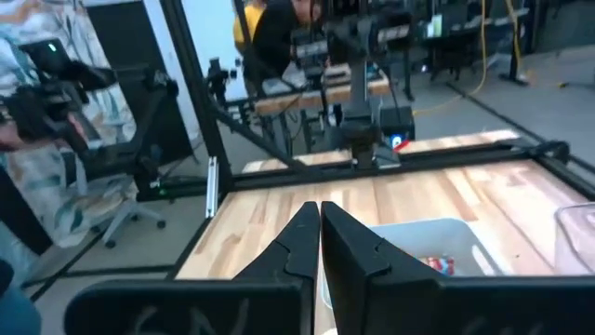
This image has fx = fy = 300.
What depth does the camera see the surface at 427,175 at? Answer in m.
0.69 m.
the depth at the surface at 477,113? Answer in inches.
126 in.
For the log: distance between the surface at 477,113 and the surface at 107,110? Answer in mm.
3632 mm.
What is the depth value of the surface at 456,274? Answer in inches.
16 in.
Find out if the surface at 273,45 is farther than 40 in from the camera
Yes.
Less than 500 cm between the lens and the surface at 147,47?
Yes.
